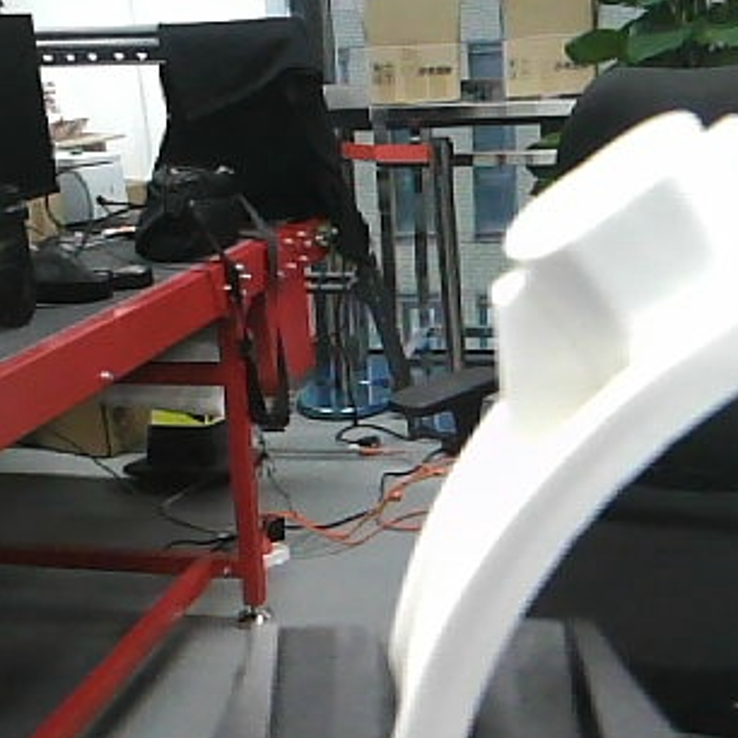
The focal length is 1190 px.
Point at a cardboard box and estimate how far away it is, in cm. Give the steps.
Pixel: (408, 27)
Edge pixels: (367, 48), (461, 48)
Size in pixels = 461 - 367 = 94 px
Physical size ≈ 25.9 cm
Depth = focal length * physical size / size in pixels = 1190 * 25.9 / 94 = 327.9 cm
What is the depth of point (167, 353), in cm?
239.3
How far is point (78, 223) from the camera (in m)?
2.679
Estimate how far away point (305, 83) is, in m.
2.459
